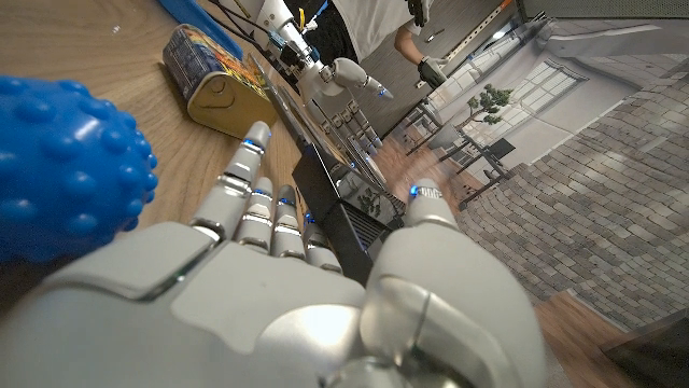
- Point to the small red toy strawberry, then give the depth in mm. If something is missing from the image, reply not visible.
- not visible
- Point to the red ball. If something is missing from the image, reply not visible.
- not visible
